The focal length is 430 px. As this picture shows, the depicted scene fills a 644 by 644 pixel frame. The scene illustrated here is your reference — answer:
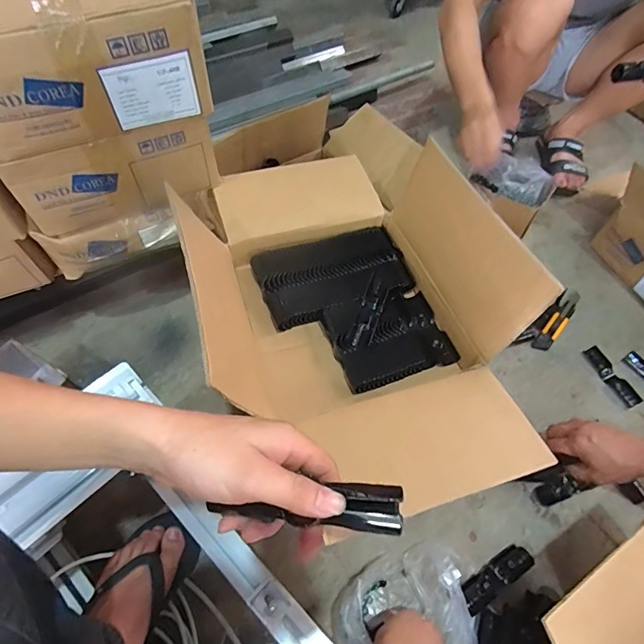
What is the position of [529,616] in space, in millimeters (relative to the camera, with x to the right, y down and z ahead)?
(294, 419, 608)

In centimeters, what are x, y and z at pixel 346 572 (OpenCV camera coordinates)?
(3.6, 37.4, 64.0)

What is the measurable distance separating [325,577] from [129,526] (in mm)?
314

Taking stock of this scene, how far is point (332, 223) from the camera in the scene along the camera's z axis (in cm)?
70.0

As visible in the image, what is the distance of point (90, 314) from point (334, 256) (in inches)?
20.77

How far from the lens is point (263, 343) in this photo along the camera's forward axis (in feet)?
2.015

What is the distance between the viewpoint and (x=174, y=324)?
0.879 m

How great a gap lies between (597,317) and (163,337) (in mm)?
923

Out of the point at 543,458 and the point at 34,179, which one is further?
the point at 34,179

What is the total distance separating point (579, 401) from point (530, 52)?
71.0 centimetres

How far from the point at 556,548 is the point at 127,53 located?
905mm

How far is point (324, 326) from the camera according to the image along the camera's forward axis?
60.9 cm

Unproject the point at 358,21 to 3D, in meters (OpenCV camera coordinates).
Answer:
(0.144, -1.177, 1.675)

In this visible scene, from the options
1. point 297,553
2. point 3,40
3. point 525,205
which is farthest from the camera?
point 525,205

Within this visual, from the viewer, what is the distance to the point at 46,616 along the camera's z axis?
38.2cm

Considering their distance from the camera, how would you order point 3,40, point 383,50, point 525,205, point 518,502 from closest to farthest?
point 3,40, point 518,502, point 525,205, point 383,50

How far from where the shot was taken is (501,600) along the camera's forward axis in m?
0.616

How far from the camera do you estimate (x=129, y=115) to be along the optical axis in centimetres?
53.1

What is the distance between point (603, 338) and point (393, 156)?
582mm

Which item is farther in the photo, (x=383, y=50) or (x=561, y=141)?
(x=383, y=50)

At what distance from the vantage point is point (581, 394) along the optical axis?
828 millimetres

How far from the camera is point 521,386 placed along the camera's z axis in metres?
0.826

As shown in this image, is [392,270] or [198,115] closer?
[198,115]
